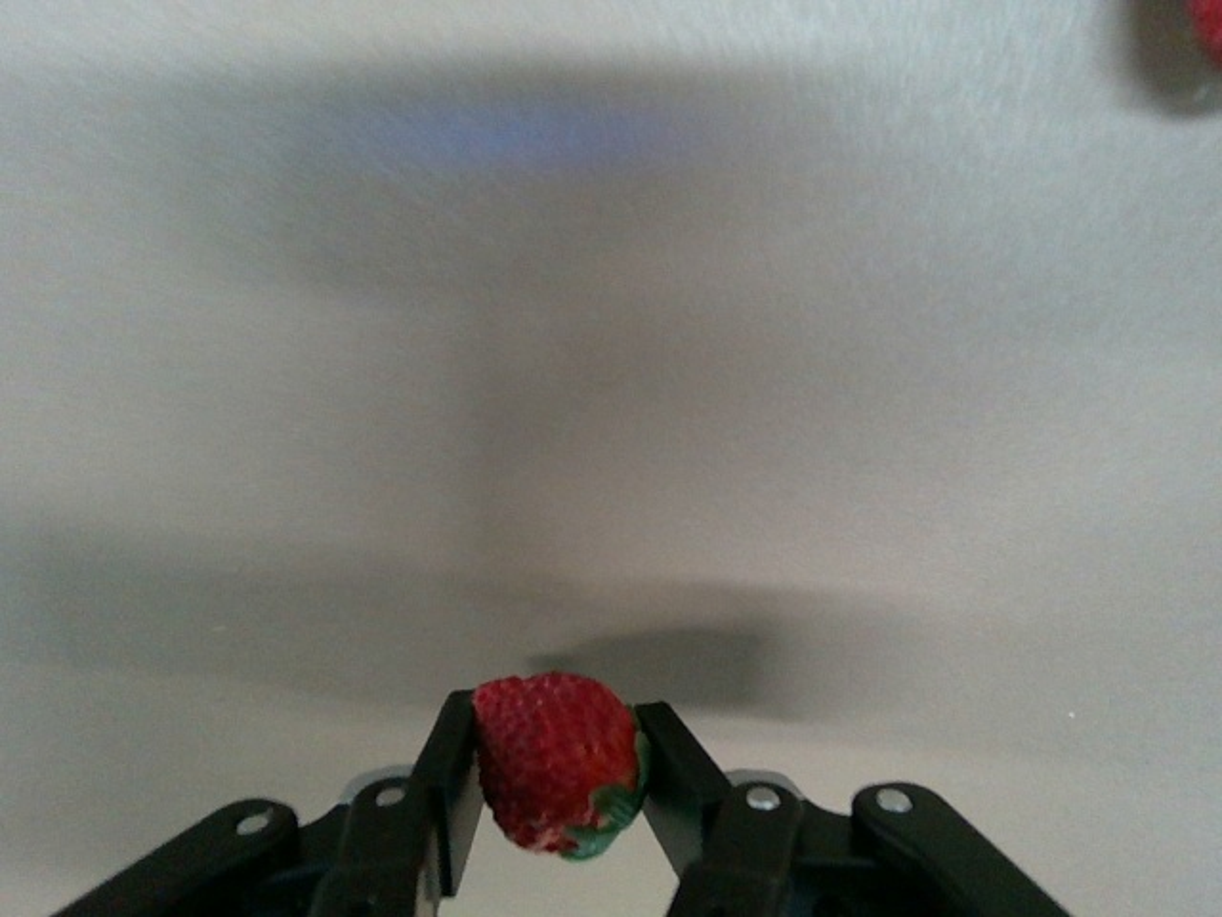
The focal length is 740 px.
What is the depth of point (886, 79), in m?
0.108
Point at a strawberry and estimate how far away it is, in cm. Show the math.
Pixel: (562, 749)
Edge pixels: (557, 672), (571, 859)
Apparent span = sqrt((571 - 557)^2 + (859 - 672)^2) = 188 px
True span: about 3.2 cm
Distance = focal length * true span / apparent span = 740 * 3.2 / 188 = 12.6 cm
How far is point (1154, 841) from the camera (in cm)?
17.0
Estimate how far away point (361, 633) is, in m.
0.168
